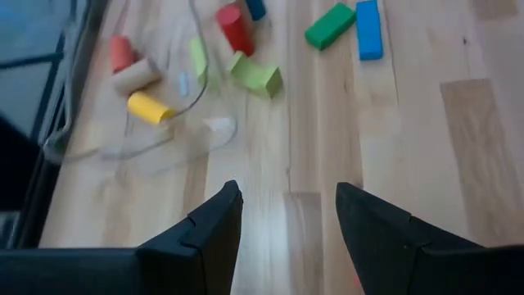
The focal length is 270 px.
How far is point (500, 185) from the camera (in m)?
0.240
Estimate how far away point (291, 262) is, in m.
0.263
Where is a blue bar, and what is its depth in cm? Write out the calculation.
Location: (369, 29)
Edge pixels: (357, 31), (381, 29)
Size in the image = sqrt((381 - 357)^2 + (31 - 29)^2) = 24 px
Actual size: about 2.6 cm
Depth = focal length * actual size / size in the image = 270 * 2.6 / 24 = 29.2 cm
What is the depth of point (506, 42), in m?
0.279
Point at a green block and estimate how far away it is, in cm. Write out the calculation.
Location: (329, 25)
Edge pixels: (321, 16), (339, 36)
Size in the image = sqrt((339 - 321)^2 + (36 - 16)^2) = 27 px
Actual size: about 3.3 cm
Depth = focal length * actual size / size in the image = 270 * 3.3 / 27 = 33.0 cm
